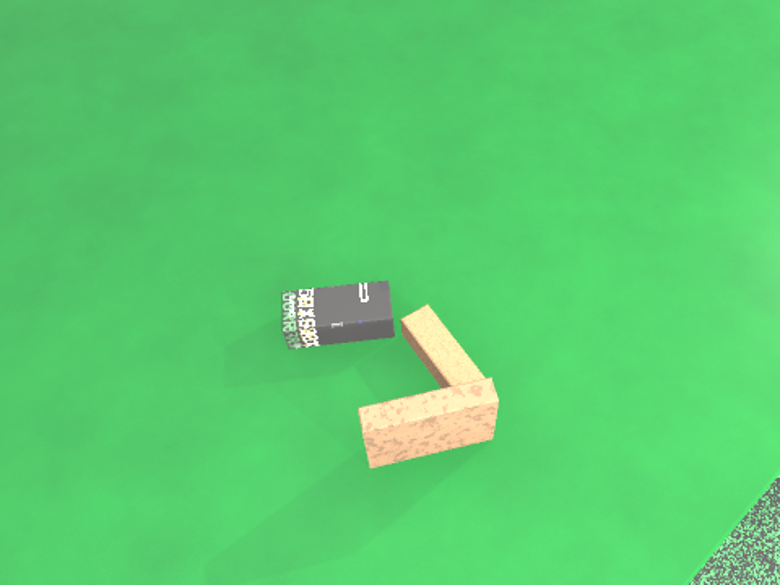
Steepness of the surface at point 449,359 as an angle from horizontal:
0 degrees
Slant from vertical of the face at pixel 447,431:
0 degrees
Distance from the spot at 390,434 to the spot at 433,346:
2.6 inches
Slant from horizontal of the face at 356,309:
0 degrees
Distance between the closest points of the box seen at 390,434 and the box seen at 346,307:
2.4 inches
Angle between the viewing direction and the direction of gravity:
34 degrees
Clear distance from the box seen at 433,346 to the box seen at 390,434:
0.3 inches
